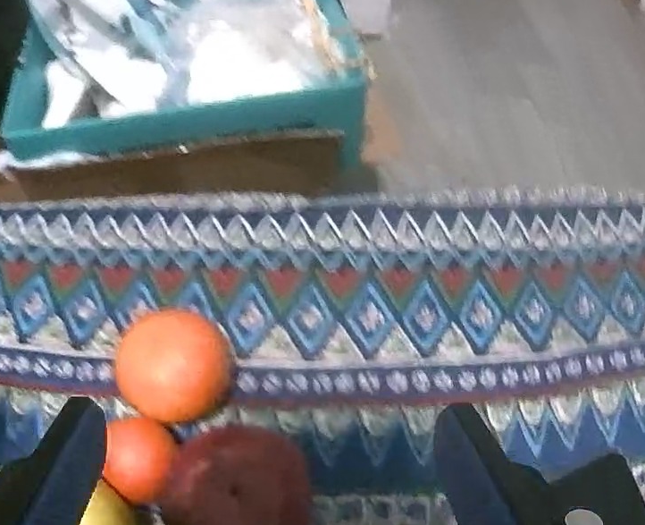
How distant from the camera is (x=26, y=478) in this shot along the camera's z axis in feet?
0.253

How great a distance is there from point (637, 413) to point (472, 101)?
86.4 cm

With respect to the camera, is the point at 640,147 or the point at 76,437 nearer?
the point at 76,437

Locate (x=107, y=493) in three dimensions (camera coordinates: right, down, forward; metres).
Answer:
(-0.096, 0.106, 0.222)

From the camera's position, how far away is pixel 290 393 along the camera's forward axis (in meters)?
0.315

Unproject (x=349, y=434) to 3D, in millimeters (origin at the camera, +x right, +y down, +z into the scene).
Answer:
(17, 97, 303)

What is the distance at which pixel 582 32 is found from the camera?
1.248 meters

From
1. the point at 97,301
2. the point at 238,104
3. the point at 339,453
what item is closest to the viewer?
the point at 339,453

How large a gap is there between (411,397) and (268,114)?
0.291m

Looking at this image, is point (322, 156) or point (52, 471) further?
point (322, 156)

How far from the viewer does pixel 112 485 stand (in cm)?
24.4

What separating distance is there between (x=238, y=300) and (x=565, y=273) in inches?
8.51

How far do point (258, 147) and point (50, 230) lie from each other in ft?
0.752

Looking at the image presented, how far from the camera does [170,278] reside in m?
0.341

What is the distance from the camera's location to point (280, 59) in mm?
508

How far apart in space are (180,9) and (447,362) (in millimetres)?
449

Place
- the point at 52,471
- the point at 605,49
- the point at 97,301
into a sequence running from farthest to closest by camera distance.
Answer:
the point at 605,49 → the point at 97,301 → the point at 52,471

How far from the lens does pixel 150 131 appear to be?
0.474 metres

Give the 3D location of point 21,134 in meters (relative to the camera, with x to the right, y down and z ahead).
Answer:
(-0.272, -0.119, 0.441)

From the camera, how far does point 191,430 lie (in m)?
0.294

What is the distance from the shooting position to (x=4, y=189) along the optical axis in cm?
68.2

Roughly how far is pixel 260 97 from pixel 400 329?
0.251m

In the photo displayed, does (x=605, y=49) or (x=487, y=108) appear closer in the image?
(x=487, y=108)
